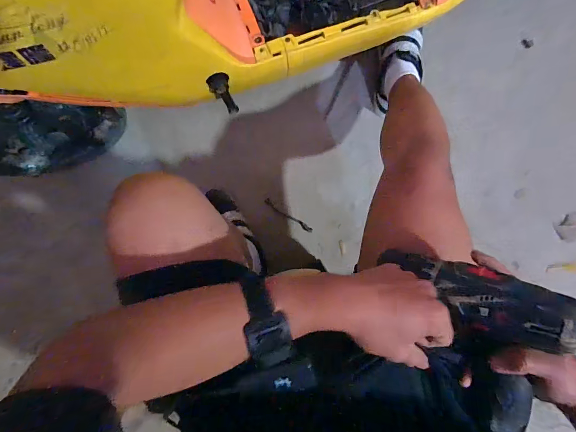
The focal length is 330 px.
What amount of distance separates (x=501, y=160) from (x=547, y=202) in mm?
154

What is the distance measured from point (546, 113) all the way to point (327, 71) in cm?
57.4

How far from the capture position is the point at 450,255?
15.53 inches

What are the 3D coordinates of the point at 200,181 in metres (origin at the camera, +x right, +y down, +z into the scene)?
(-0.215, -0.086, 0.801)

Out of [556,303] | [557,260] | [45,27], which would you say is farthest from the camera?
[557,260]

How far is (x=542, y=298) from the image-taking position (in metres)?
0.276

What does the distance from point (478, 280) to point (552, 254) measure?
70.7 centimetres

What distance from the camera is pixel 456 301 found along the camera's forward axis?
0.313 meters

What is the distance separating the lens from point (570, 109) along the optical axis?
820 millimetres

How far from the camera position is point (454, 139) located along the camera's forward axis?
983 mm

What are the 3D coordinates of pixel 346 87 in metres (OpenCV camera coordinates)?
(0.149, -0.329, 0.833)

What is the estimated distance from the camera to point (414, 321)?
288 millimetres

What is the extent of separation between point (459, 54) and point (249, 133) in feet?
2.095

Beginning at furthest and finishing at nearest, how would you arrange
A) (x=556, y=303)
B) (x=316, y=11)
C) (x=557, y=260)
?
(x=557, y=260)
(x=316, y=11)
(x=556, y=303)

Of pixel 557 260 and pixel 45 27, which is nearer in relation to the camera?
pixel 45 27

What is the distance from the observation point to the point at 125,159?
0.778 m

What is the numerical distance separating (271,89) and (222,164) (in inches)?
9.30

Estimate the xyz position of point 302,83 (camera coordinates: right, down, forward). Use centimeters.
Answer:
(3.8, -34.6, 84.9)

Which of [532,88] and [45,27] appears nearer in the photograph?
[45,27]

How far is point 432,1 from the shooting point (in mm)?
567

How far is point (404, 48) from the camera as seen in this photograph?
0.725m

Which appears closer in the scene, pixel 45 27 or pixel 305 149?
pixel 45 27

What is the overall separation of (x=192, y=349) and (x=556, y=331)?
11.80 inches
